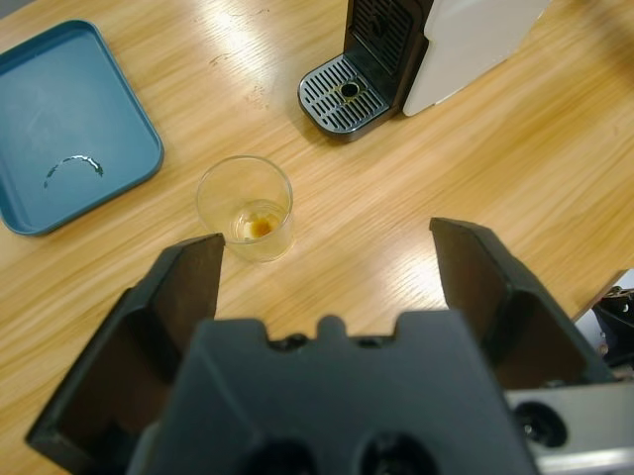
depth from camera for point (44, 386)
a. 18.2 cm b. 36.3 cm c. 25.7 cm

c

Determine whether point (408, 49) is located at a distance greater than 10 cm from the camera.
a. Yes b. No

a

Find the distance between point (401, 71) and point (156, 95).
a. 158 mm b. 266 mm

b

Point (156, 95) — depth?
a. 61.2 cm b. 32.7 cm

b

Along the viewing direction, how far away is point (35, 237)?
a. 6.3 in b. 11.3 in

b

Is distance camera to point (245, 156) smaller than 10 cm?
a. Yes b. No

b

